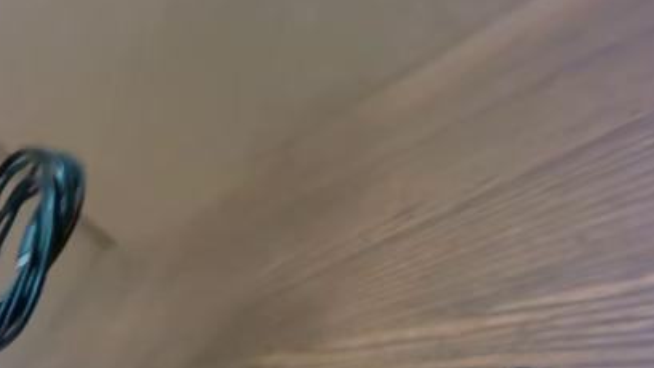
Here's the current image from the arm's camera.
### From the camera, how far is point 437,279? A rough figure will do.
36 cm

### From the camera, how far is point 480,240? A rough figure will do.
36 cm

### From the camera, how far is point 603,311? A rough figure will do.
27 cm

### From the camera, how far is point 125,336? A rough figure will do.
66 cm

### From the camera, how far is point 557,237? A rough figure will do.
32 cm

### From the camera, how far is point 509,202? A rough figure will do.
36 cm

